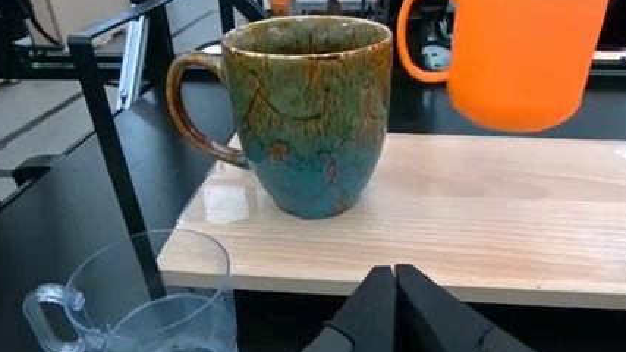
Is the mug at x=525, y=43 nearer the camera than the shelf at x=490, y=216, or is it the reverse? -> the mug
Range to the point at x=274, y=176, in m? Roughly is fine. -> ~0.29 m
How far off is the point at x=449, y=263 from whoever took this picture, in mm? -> ~274 mm
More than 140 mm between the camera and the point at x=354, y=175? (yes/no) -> yes
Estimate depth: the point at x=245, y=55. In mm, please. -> ~257 mm
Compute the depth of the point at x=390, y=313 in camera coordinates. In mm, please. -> ~77 mm
